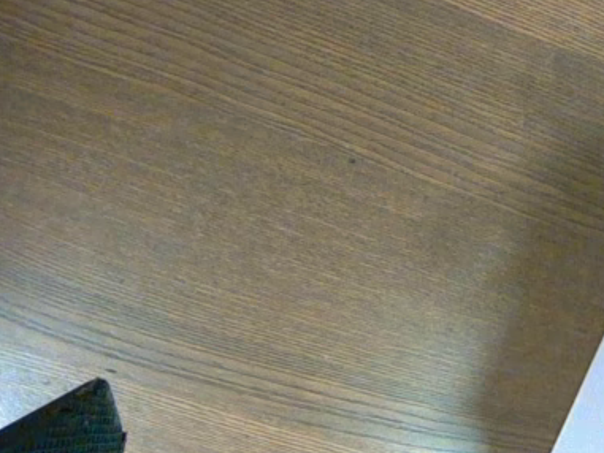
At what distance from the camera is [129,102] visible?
1.045ft

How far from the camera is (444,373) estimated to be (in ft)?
1.052

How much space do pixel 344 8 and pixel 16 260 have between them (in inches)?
9.74

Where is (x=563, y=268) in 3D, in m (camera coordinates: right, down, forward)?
(0.167, 0.027, 0.309)

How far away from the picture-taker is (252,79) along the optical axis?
312 millimetres

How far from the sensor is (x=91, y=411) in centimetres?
9.2

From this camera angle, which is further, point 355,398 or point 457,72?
point 355,398

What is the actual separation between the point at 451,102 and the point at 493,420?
0.677 feet

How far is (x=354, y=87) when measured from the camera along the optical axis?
308 millimetres

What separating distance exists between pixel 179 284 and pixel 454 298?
0.557 feet

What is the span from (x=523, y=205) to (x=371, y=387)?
0.150 meters

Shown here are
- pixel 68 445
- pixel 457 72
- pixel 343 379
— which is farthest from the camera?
pixel 343 379

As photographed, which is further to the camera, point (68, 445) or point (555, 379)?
point (555, 379)

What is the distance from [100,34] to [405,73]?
180mm

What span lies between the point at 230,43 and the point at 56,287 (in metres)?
0.180

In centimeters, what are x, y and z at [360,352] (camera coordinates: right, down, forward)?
(3.8, 7.9, 32.3)

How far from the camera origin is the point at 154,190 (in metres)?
0.322

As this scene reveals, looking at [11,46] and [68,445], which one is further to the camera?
[11,46]

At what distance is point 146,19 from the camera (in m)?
0.313

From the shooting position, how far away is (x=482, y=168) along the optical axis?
30.7 centimetres

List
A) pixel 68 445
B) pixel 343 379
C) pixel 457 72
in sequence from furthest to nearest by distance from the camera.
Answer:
pixel 343 379
pixel 457 72
pixel 68 445

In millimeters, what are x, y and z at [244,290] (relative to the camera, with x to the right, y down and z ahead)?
(-34, 39, 324)

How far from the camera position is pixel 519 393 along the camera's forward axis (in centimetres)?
31.8
